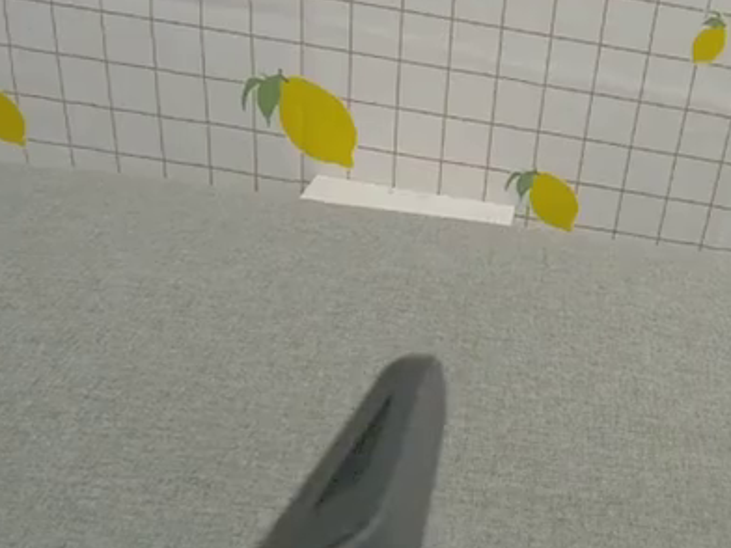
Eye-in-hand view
Relative to the camera, pixel (62, 86) sits at a depth of 108.7 centimeters.
From where the picture was taken, pixel (23, 522) is about 30.3 centimeters away.
Out of pixel (515, 286) and pixel (385, 528), closest to the camera is pixel (385, 528).
A string stretched from pixel (79, 112) to pixel (62, 86) would measure 3.1 centimeters.
